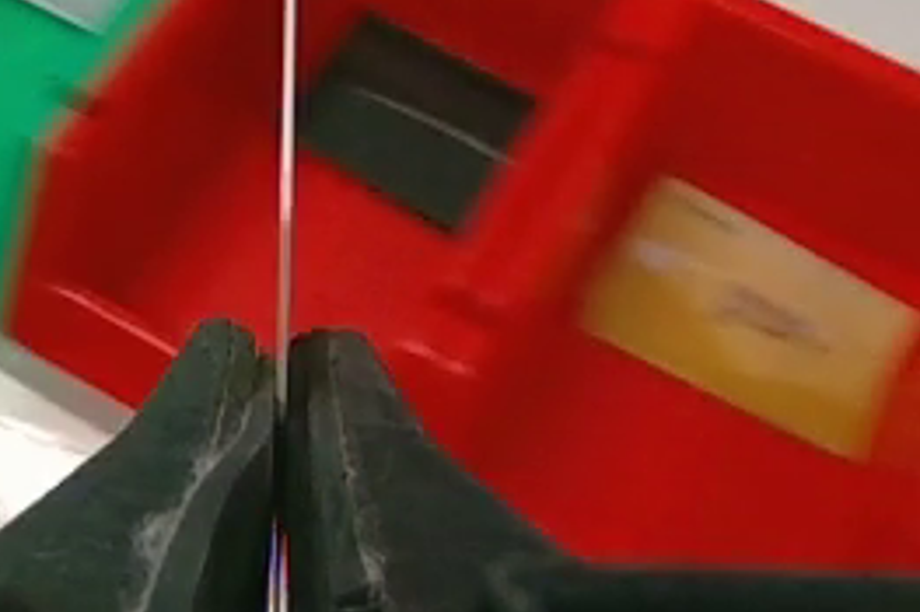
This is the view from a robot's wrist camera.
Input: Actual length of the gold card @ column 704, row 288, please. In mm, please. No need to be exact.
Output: I'd put the gold card @ column 704, row 288 at 87 mm.
